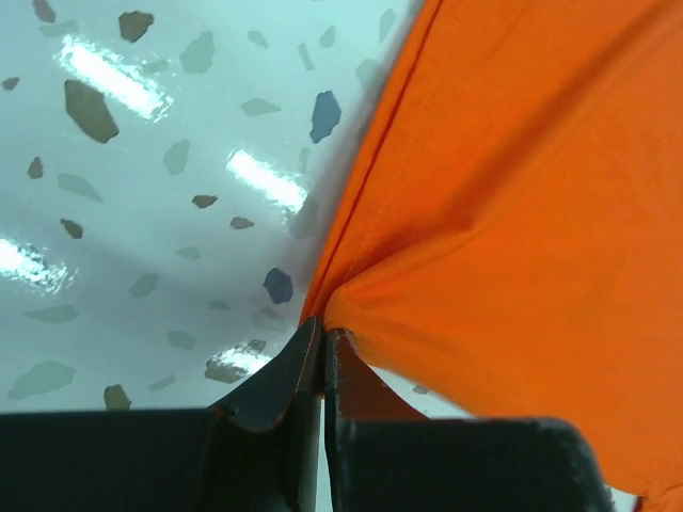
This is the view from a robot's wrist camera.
Q: what's the gap in depth from the spot at (62, 252) to the spot at (304, 232)
Reply in plain English.
A: Depth-wise, the spot at (304, 232) exceeds the spot at (62, 252) by 3.5 centimeters.
Q: For this image, determine the depth of the spot at (239, 40). Reply in plain English.
A: The camera is separated from the spot at (239, 40) by 15.4 centimeters.
Q: Quick one: the spot at (78, 74) or the spot at (181, 312), which is farther out from the camera? Reply in plain English.
A: Seen from the camera, of the spot at (181, 312) and the spot at (78, 74) the further one is the spot at (181, 312).
Q: Find the depth of the spot at (189, 89). Reply in plain English.
A: The spot at (189, 89) is at a depth of 15.0 centimeters.
Q: If you stretched a string from the spot at (304, 232) straight to the spot at (74, 58), how long would it be? Reply in plain English.
A: Taking depth into account, the spot at (304, 232) and the spot at (74, 58) are 9.9 centimeters apart.
Q: Quick one: depth of the spot at (74, 58)? Reply in plain English.
A: The spot at (74, 58) is at a depth of 13.4 centimeters.
